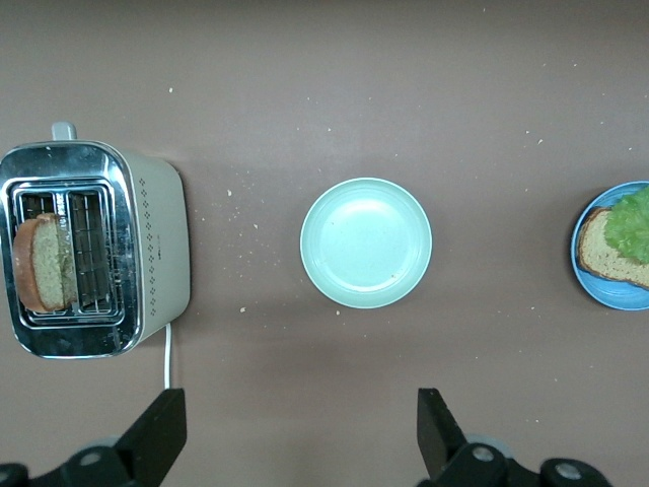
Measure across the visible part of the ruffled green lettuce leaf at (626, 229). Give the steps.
Actual span ~ 9.2 cm
Opposite edges: (626, 195), (626, 257)
Span in pixels = 257 - 195 = 62 px
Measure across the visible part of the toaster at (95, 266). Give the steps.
Actual span ~ 24.2 cm
Opposite edges: (89, 141), (100, 356)
Span in pixels = sqrt((100 - 89)**2 + (356 - 141)**2) = 215 px
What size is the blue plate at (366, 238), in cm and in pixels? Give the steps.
Actual span ~ 19.8 cm
Opposite edges: (300, 242), (431, 242)
Span in pixels = 431 - 300 = 131 px
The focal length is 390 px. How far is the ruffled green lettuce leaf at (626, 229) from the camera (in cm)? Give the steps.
Distance = focal length * actual span / span in pixels = 390 * 9.2 / 62 = 57.9 cm
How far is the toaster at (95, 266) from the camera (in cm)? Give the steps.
Distance = focal length * actual span / span in pixels = 390 * 24.2 / 215 = 43.9 cm
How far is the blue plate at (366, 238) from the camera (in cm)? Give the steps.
Distance = focal length * actual span / span in pixels = 390 * 19.8 / 131 = 58.9 cm
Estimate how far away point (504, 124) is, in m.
0.598
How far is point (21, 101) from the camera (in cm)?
59.6
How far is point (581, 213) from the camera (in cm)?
61.1
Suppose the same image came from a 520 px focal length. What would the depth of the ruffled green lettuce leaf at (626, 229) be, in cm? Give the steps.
Distance = focal length * actual span / span in pixels = 520 * 9.2 / 62 = 77.2 cm
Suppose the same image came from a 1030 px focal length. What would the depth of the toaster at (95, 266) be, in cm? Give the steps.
Distance = focal length * actual span / span in pixels = 1030 * 24.2 / 215 = 115.9 cm
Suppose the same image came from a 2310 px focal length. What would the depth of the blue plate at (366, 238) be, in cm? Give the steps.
Distance = focal length * actual span / span in pixels = 2310 * 19.8 / 131 = 349.1 cm
